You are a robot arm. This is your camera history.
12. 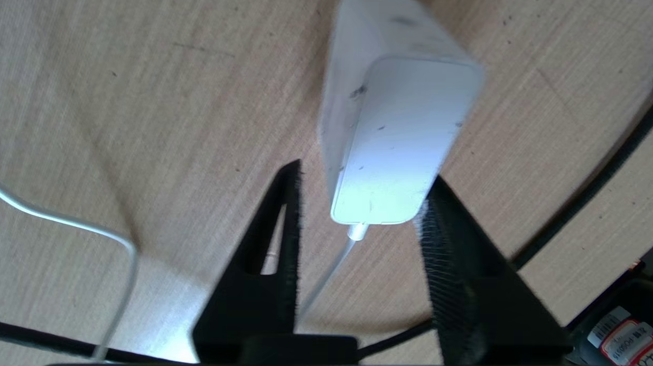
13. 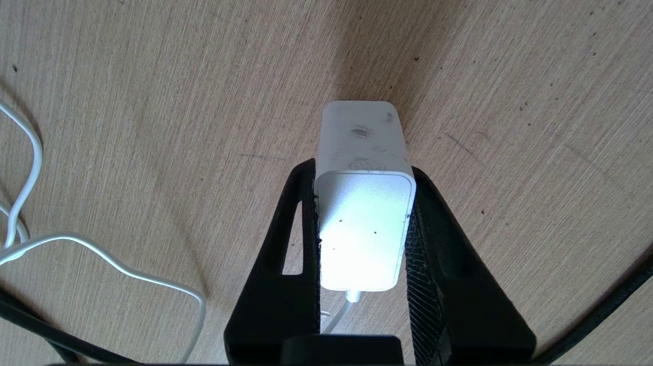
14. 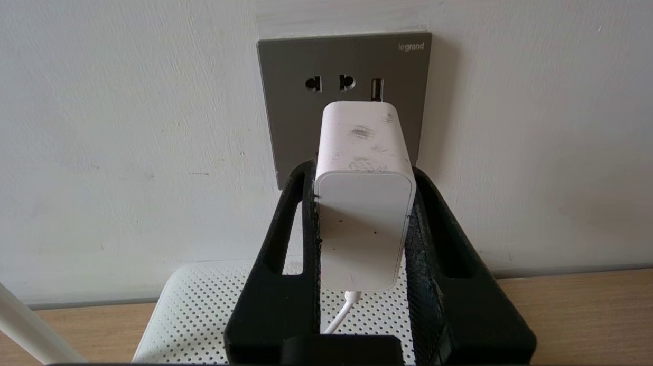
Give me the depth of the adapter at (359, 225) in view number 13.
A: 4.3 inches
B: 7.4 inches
A
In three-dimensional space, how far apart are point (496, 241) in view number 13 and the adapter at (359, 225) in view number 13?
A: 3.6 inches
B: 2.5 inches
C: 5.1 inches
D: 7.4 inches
A
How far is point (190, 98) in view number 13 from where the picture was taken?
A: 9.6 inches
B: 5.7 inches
B
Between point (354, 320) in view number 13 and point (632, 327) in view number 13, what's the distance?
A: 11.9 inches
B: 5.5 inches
B
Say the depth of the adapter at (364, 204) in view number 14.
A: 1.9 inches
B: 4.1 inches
B
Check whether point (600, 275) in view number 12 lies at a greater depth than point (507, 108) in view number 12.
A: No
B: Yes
B
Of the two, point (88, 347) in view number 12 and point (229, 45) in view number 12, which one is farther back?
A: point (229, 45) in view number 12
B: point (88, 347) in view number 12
B
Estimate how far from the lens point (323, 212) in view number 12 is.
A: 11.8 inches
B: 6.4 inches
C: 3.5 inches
B
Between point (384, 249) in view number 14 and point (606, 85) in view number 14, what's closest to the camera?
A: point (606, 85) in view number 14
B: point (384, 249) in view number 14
B
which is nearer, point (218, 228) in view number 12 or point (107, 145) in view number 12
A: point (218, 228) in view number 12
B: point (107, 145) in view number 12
B
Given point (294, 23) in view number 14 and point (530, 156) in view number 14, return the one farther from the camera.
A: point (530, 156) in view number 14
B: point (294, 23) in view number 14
A
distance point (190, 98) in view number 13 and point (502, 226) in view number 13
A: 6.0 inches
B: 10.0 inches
A
